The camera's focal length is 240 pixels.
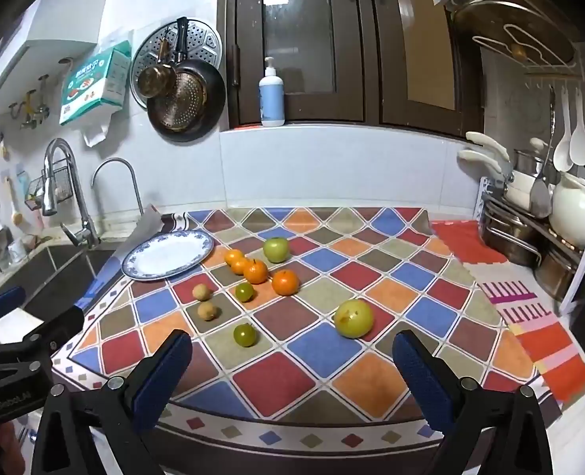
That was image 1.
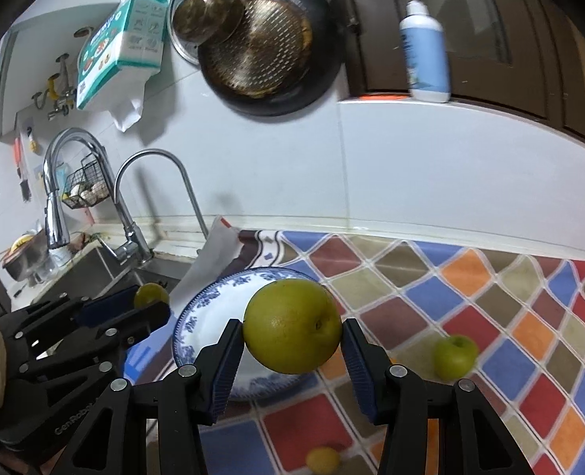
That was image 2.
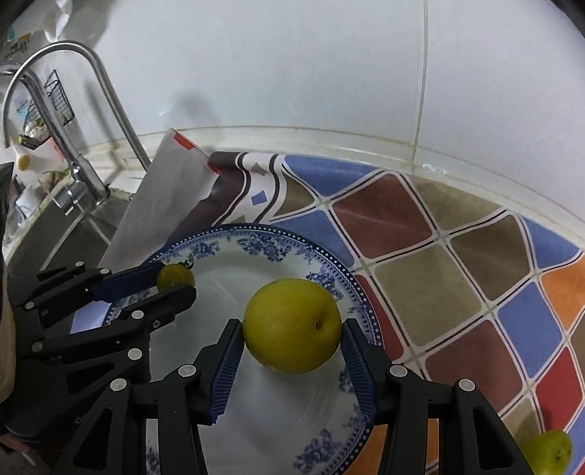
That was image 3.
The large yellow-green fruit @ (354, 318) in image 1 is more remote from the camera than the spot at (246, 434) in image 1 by 97 millimeters.
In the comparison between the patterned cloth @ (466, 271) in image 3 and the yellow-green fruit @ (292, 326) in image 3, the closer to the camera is the yellow-green fruit.
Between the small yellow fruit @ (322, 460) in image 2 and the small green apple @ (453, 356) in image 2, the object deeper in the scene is the small green apple.
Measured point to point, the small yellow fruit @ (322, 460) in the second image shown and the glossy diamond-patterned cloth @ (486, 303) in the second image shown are 293 millimeters apart.
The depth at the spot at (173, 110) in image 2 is 394 millimeters.
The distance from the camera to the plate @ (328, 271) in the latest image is 166 millimeters.
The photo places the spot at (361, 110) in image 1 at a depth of 573 millimeters.
